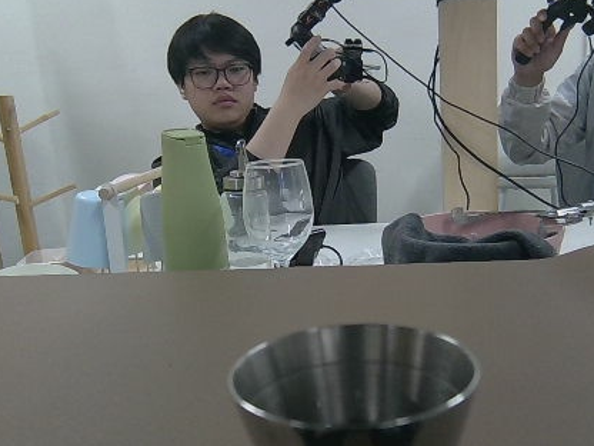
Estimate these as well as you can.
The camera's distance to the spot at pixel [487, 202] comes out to 1.17 m.
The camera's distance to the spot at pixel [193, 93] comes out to 1.40 m.
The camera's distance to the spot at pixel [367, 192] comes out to 1.51 m.
